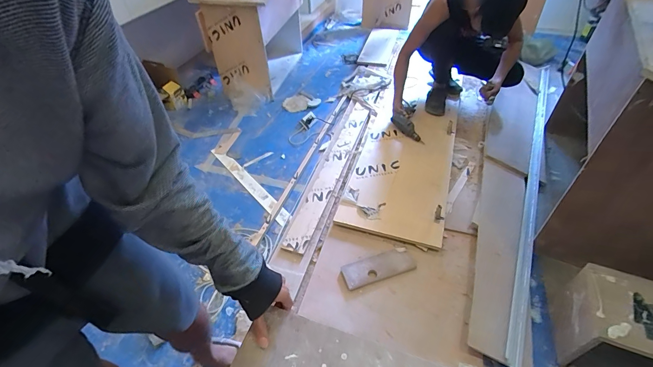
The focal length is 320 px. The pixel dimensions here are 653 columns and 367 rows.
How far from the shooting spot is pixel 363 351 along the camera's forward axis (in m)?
0.528

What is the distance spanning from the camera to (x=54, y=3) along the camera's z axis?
197mm

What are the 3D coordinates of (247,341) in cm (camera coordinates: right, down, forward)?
(-13.3, 26.6, 54.6)

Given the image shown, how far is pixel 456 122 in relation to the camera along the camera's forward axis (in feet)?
6.036

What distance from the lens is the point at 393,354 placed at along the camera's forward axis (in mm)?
527

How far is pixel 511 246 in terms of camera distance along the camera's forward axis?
1.260 metres

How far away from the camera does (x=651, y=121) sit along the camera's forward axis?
881 millimetres

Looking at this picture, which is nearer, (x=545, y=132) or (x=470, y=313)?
(x=470, y=313)

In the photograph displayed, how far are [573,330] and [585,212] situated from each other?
1.369 ft

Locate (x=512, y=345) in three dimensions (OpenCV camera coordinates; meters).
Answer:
(0.590, 0.513, 1.027)

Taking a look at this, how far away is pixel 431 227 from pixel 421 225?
3.8 cm

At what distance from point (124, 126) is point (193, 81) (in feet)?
7.569

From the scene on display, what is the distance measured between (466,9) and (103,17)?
1886mm

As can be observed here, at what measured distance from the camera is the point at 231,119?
2114 mm

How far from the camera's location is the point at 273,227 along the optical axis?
144.3 centimetres

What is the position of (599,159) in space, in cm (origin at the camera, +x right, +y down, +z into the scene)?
(86.7, -7.7, 103.0)

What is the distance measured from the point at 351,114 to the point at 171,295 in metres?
1.605

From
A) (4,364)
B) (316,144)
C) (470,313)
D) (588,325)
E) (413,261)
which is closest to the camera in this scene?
(4,364)

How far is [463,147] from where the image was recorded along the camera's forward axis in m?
1.725

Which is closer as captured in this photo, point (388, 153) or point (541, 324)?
point (541, 324)

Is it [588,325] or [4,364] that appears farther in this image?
[588,325]

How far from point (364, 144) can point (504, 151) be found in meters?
0.720

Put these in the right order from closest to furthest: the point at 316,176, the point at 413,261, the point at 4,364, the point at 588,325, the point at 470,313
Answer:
the point at 4,364 → the point at 588,325 → the point at 470,313 → the point at 413,261 → the point at 316,176
